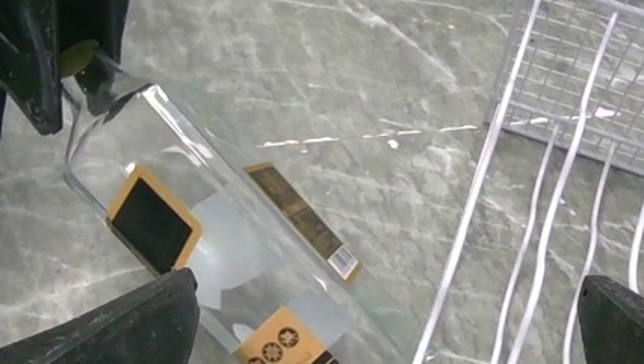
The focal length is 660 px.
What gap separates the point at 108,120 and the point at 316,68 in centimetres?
21.7

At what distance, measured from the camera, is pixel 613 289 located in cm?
12.2

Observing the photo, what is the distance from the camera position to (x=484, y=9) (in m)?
0.53

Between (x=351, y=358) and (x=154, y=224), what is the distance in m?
0.11

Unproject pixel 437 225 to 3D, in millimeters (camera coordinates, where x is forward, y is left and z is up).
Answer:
(419, -76, -28)

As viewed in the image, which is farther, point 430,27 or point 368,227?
point 430,27

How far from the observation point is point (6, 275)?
0.40 meters

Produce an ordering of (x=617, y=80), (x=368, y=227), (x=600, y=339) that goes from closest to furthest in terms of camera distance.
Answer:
(x=600, y=339) < (x=368, y=227) < (x=617, y=80)

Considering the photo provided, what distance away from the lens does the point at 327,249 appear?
0.32 meters

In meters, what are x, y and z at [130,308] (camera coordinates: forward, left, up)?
(0.123, 0.034, -0.023)

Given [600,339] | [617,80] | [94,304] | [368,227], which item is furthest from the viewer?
[617,80]

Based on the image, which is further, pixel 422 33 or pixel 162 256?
pixel 422 33

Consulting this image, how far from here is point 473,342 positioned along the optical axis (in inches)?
14.78

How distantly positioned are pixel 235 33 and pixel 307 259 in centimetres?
26.4

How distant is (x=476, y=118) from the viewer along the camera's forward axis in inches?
18.44

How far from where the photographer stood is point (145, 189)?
300 millimetres

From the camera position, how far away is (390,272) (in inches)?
15.79

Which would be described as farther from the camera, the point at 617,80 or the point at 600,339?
the point at 617,80

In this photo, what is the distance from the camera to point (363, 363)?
295 millimetres

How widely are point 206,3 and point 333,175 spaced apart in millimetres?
186

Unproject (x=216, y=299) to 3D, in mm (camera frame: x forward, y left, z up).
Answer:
(301, 46, -53)

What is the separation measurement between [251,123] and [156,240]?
0.579 ft

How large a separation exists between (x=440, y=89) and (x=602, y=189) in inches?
5.42
